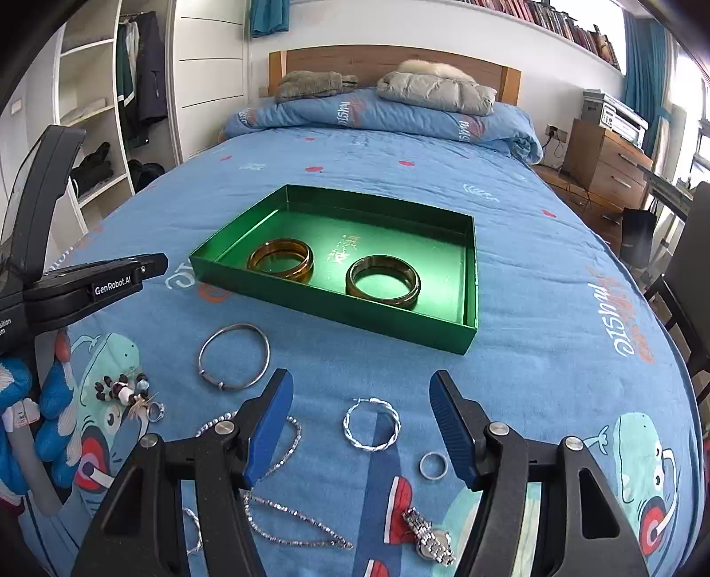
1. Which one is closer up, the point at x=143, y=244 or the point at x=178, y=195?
The point at x=143, y=244.
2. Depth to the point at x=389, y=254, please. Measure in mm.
326 millimeters.
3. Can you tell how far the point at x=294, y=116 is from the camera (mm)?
1064 millimeters.
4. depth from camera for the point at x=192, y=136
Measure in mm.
1108 millimeters.
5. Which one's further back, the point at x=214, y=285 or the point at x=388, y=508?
The point at x=214, y=285.
